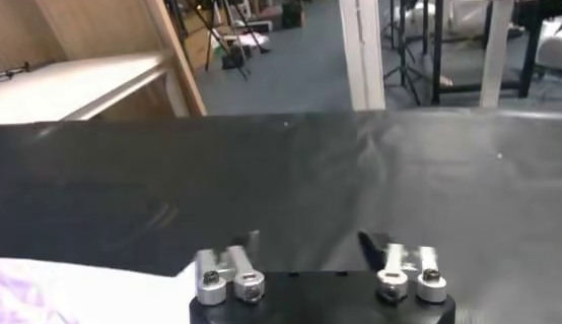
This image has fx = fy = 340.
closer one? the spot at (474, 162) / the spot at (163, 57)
I'd say the spot at (474, 162).

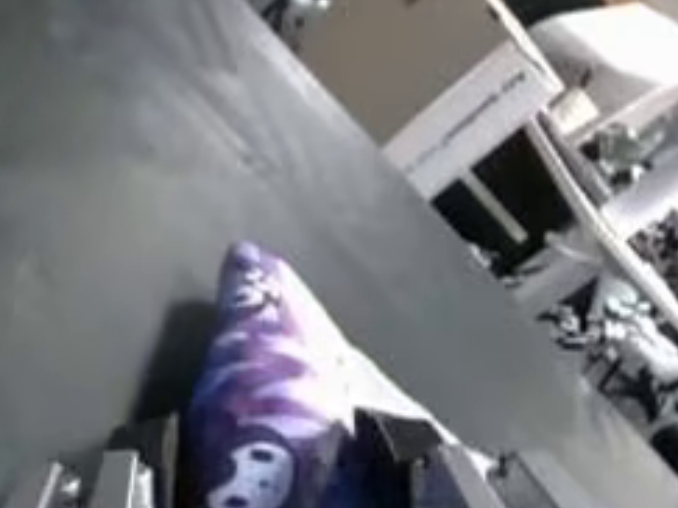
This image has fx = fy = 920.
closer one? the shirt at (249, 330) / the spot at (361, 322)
I'd say the shirt at (249, 330).

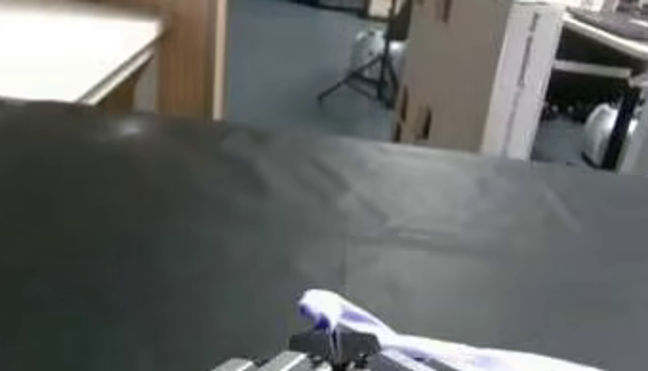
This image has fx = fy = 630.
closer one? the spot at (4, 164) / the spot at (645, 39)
I'd say the spot at (4, 164).

